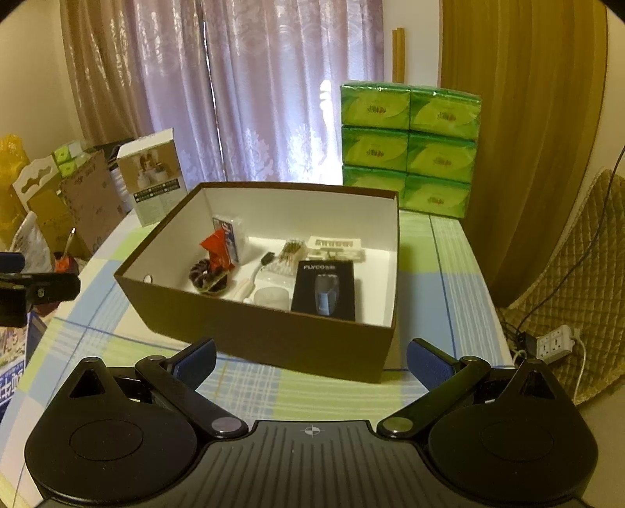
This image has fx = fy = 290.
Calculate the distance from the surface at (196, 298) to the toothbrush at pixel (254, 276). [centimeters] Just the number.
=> 18.5
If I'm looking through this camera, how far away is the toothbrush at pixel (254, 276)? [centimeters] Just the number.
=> 46.9
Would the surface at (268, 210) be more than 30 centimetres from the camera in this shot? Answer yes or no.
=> yes
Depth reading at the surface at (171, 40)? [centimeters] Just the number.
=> 100.1
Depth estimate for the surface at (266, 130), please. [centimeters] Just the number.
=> 138.9
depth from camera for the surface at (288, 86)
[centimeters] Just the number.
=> 121.6
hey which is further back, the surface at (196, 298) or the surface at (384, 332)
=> surface at (196, 298)
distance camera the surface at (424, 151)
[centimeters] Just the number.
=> 48.6
